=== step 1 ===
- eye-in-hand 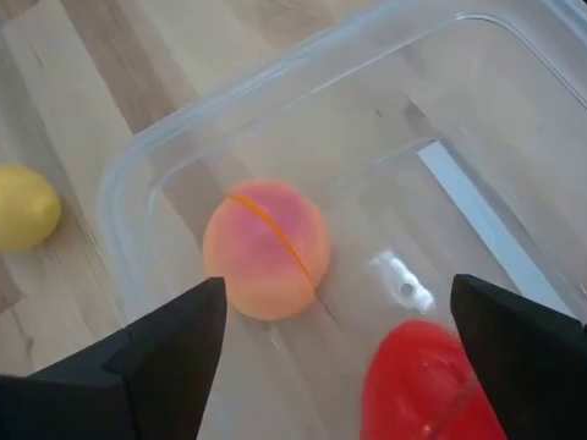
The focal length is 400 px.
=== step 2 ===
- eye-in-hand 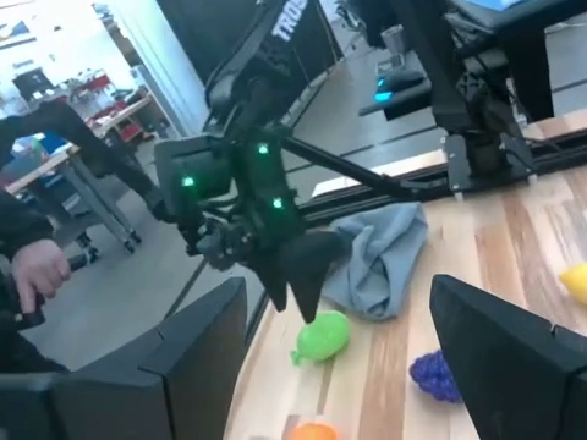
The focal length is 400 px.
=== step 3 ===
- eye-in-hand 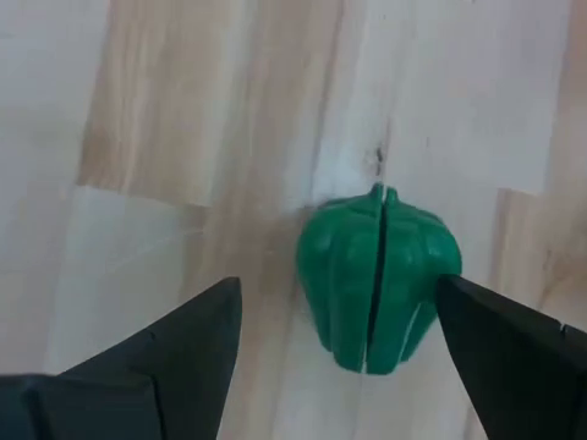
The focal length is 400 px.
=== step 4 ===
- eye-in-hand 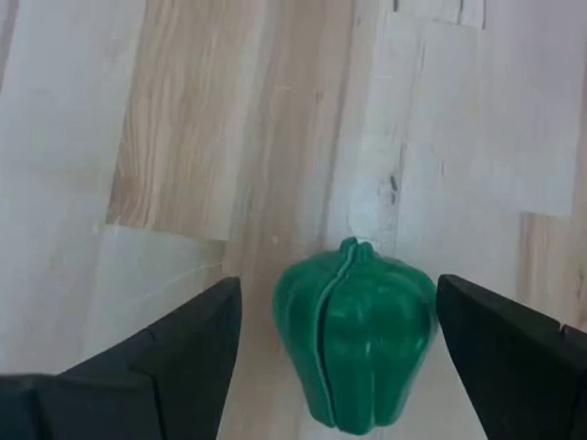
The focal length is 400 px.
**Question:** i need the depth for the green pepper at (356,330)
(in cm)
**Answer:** 10.7 cm or so.

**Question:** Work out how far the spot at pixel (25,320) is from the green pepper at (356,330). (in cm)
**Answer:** My estimate is 11.5 cm.

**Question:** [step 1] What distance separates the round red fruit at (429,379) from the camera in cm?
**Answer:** About 11.6 cm from the camera.

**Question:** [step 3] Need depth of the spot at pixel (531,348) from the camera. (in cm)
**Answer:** Approximately 6.7 cm.

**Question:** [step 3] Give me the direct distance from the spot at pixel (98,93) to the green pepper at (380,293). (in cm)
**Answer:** About 11.2 cm.

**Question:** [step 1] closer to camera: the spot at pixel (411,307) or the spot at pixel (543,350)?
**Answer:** Going with the spot at pixel (543,350).

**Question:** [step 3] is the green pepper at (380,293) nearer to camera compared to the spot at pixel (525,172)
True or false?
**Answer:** true

